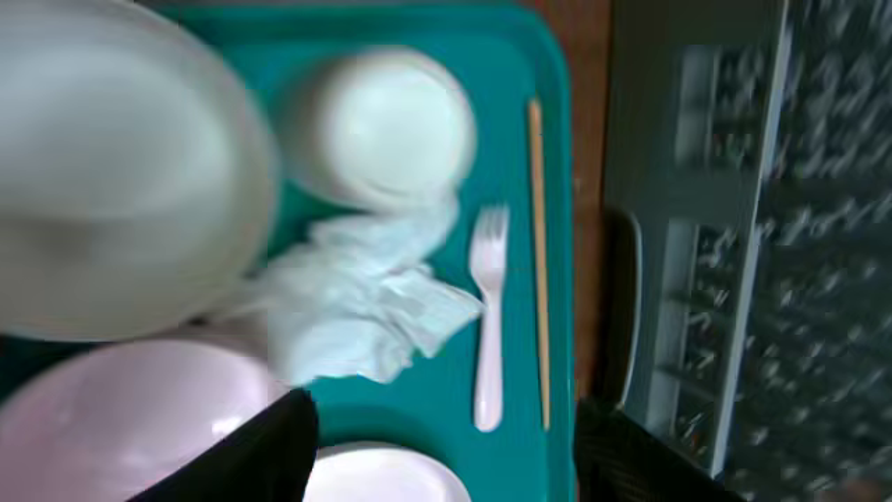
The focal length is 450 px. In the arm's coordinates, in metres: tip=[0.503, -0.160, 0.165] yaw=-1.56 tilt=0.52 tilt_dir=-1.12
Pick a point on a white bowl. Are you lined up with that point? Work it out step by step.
White bowl: pixel (382, 133)
Where the gripper would land: (309, 257)
Error right in the picture ≈ 0.017 m
Error up in the picture ≈ 0.058 m
Picture right, in the arm's axes = (cos(yaw), sin(yaw)) = (cos(-1.56), sin(-1.56)) = (0.011, -1.000)
Picture up, in the arm's axes = (-sin(yaw), cos(yaw)) = (1.000, 0.011)
Move = error right · picture right + error up · picture up = 0.017 · (0.011, -1.000) + 0.058 · (1.000, 0.011) = (0.058, -0.016) m
New position = tip + move = (0.503, -0.160) + (0.058, -0.016) = (0.561, -0.176) m
Distance to move = √(0.058² + (-0.016)²) = 0.060 m
Lined up (within 0.02 m)? 0.060 ≥ 0.02, so no
